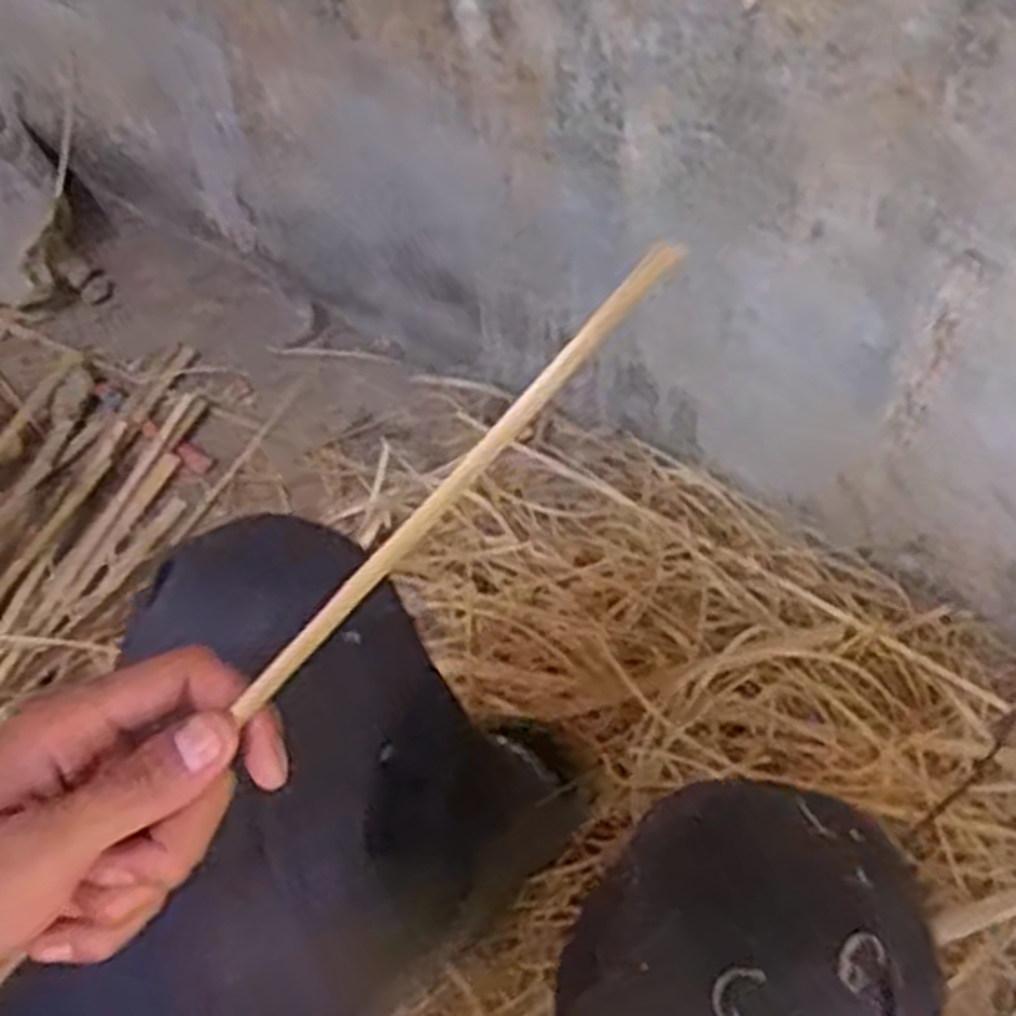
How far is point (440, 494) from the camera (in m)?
0.337
